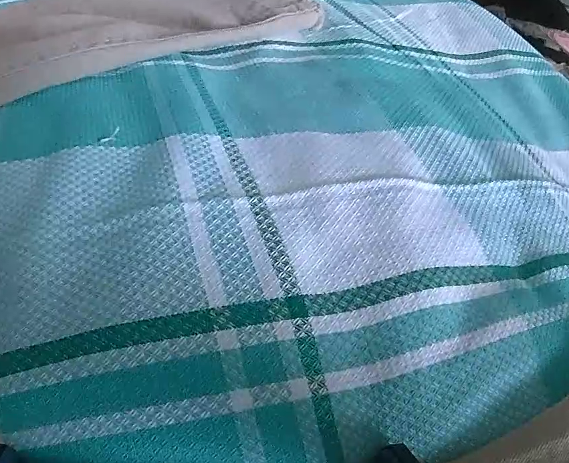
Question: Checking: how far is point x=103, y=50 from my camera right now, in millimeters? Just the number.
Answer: 191

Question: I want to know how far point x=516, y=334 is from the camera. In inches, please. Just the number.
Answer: 4.8

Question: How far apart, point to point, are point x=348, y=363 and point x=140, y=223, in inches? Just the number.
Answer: 2.8

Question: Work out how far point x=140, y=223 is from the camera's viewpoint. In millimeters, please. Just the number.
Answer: 118

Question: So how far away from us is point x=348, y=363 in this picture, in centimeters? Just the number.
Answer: 10.7

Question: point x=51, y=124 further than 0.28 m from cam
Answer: No.

